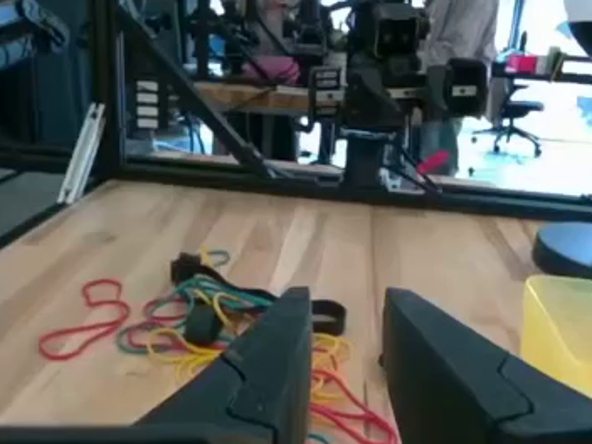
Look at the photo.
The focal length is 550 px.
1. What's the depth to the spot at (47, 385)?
Approximately 36.5 centimetres.
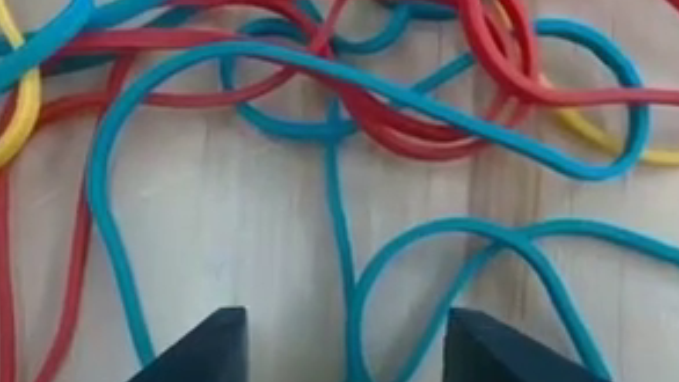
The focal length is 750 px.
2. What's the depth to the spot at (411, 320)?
Approximately 12.0 centimetres.
